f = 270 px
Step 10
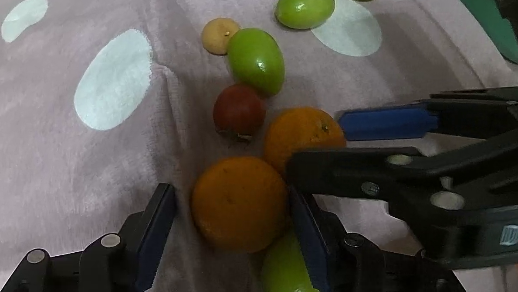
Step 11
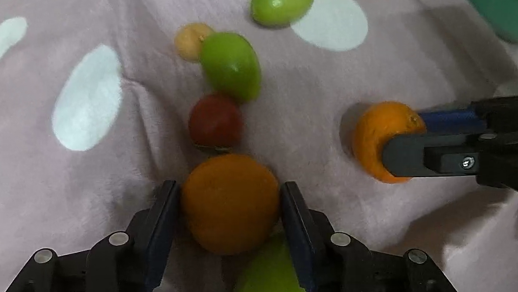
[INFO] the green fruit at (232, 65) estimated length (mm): 46
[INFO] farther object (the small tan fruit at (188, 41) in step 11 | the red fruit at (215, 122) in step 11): small tan fruit
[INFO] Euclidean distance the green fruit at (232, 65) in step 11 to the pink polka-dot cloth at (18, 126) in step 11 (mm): 176
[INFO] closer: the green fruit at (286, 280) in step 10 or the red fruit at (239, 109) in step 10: green fruit
